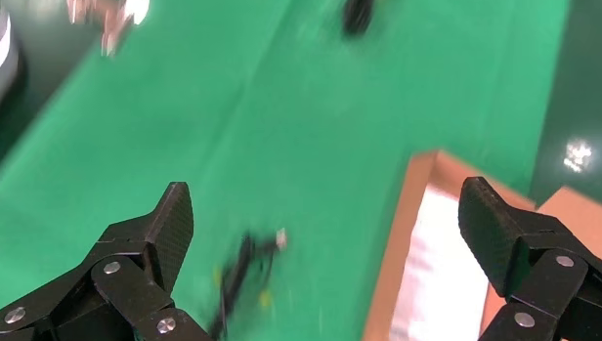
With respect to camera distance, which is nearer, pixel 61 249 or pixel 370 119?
pixel 61 249

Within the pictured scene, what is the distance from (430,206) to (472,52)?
0.842 feet

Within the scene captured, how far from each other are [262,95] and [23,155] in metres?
0.236

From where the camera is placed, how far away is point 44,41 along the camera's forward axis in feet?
1.272

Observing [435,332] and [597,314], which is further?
[435,332]

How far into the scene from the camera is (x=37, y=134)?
371 mm

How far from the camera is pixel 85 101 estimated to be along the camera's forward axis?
1.290 feet

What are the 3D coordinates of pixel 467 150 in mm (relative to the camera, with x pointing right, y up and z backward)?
(231, 27, -593)

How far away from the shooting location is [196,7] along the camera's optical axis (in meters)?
0.456

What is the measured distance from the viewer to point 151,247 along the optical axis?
0.112m

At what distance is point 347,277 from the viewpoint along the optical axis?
0.483 meters

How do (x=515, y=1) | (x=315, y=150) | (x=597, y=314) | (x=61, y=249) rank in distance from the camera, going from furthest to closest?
(x=515, y=1)
(x=315, y=150)
(x=61, y=249)
(x=597, y=314)

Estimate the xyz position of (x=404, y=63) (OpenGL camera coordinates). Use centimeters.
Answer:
(13.8, 14.4, -57.1)

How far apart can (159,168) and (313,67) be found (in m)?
0.216

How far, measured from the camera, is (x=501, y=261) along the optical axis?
12.1cm

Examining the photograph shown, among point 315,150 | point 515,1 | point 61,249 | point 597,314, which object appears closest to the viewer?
point 597,314

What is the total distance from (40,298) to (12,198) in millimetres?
324

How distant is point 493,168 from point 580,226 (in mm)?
129

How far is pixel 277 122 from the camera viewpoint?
0.476 metres

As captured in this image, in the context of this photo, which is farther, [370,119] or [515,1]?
[515,1]

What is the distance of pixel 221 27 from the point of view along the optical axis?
464 millimetres

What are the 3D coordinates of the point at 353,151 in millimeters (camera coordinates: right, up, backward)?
(62, 22, -513)

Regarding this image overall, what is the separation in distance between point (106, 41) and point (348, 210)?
31.1cm
